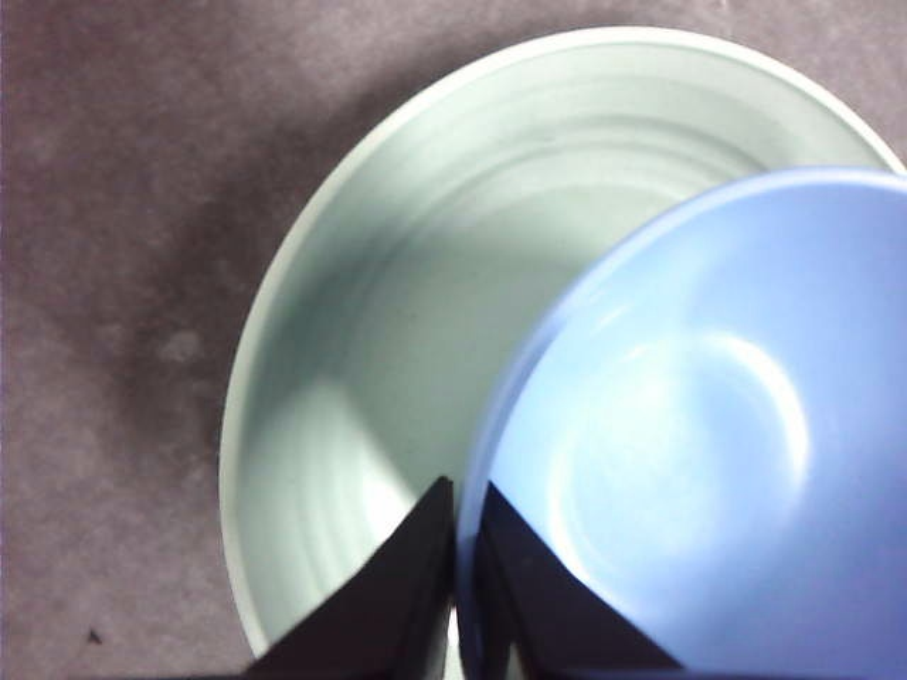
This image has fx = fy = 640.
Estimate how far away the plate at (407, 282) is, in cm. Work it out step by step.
True size ≈ 16.1 cm
Edge pixels: (221, 463), (758, 54)
Size in the image = √((758 − 221)² + (463 − 54)²) = 675 px
Depth = focal length × true size ÷ size in the image = 640 × 16.1 ÷ 675 = 15.3 cm
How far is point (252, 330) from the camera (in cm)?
13.5
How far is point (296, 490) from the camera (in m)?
0.146
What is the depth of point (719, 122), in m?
0.171
